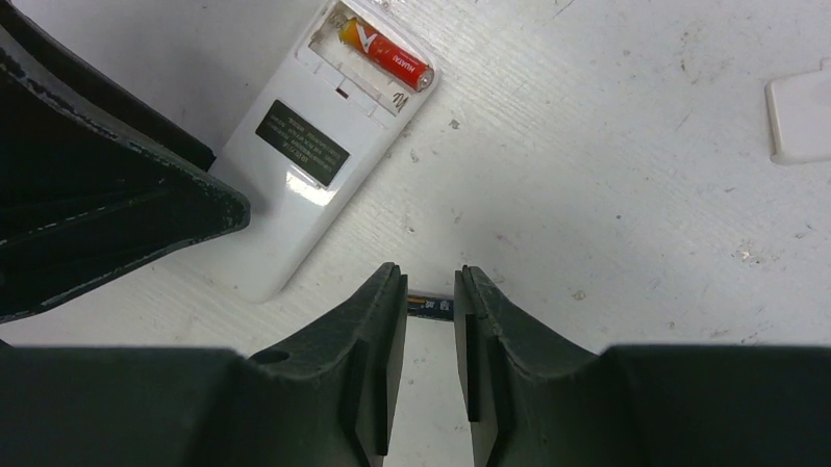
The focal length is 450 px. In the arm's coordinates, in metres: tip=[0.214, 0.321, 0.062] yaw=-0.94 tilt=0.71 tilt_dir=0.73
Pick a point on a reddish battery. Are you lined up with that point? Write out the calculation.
Reddish battery: at (359, 35)
Spot straight below the gripper: (442, 236)
Error right in the image ≈ -0.031 m
Error up in the image ≈ 0.083 m
Image right, in the arm's axes = (cos(yaw), sin(yaw)) = (cos(-0.94), sin(-0.94)) = (0.590, -0.808)
Image up, in the arm's axes = (-sin(yaw), cos(yaw)) = (0.808, 0.590)
Move = error right × image right + error up × image up = -0.031 × (0.590, -0.808) + 0.083 × (0.808, 0.590) = (0.049, 0.074) m
New position = tip + move = (0.214, 0.321) + (0.049, 0.074) = (0.263, 0.395) m
Length of the move = √(0.049² + 0.074²) = 0.089 m
Lined up (within 0.02 m)? 0.089 ≥ 0.02, so no
